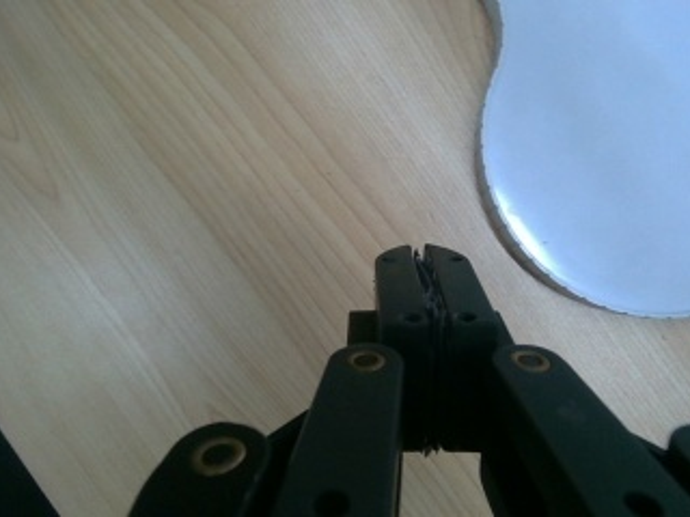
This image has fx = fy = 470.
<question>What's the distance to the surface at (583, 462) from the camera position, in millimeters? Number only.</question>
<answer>48</answer>
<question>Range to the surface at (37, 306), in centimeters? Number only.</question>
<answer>26.2</answer>
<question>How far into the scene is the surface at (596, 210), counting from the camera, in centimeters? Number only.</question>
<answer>21.3</answer>
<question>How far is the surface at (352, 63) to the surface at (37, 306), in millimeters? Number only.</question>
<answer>212</answer>
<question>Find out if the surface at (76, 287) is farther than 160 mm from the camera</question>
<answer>Yes</answer>
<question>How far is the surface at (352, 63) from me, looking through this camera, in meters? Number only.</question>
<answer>0.242</answer>
